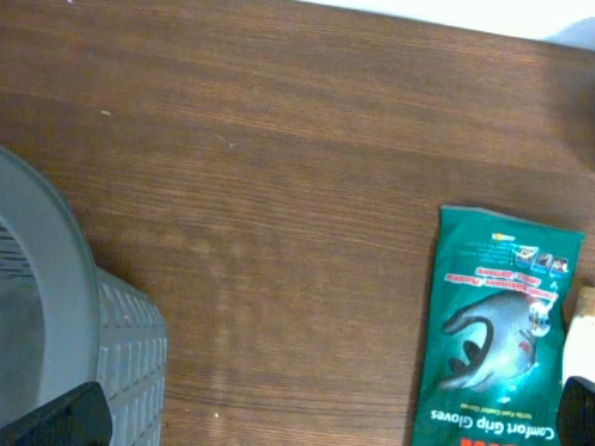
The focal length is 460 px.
Which way should the camera pan to push the basket at column 16, row 323 out of the frame as quickly as possible: left or right?
right
Hit the basket at column 16, row 323 from its left side, as seen in the image: would it move toward the picture's middle?
yes
